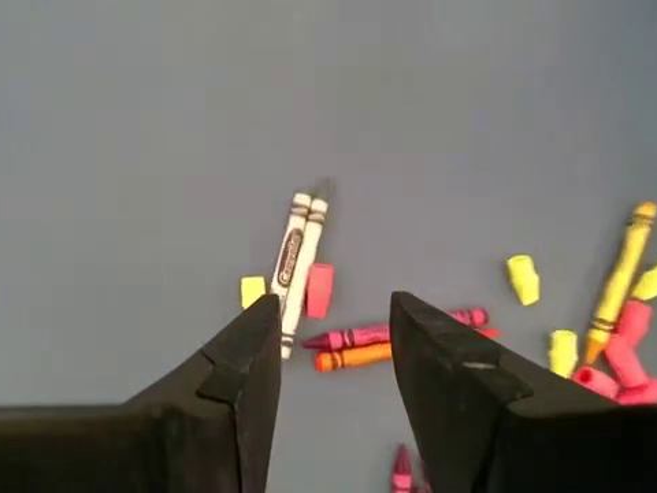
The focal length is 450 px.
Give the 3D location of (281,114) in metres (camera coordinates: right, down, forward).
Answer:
(-0.025, -0.069, 0.230)

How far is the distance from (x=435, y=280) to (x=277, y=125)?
113mm

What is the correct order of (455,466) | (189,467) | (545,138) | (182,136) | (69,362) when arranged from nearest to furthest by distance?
(189,467) → (455,466) → (69,362) → (182,136) → (545,138)

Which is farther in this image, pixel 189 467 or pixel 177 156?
pixel 177 156

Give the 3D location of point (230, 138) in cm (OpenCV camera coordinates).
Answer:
(-5.0, -5.5, 22.4)

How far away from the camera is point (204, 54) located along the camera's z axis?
0.750ft

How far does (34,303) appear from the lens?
0.652 feet

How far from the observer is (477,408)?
67 millimetres

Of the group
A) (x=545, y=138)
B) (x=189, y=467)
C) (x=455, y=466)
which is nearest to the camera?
(x=189, y=467)

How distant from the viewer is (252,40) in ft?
0.766

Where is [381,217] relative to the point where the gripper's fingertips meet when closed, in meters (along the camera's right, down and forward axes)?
(0.025, -0.033, 0.122)

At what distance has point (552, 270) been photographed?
24.2cm

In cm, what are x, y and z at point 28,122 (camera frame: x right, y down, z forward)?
(-15.0, -6.2, 20.9)

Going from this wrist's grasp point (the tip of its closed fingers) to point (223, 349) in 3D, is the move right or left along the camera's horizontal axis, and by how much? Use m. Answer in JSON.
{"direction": "left", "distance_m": 0.019}

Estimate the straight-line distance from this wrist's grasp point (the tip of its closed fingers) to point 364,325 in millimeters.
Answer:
116

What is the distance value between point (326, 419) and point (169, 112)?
171 mm

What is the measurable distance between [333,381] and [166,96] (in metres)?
0.166

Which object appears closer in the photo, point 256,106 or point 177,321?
point 177,321

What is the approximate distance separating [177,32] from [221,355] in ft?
0.698

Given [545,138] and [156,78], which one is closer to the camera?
[156,78]

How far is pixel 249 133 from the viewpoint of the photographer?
0.743ft

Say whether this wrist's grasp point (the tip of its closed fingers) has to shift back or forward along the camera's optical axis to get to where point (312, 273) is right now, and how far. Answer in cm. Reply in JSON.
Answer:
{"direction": "forward", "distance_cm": 10.5}

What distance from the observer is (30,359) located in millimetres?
195

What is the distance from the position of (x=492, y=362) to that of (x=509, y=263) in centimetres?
17.3

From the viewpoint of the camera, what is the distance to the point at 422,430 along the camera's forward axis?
0.290 feet

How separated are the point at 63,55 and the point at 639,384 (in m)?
0.333

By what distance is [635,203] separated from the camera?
255mm
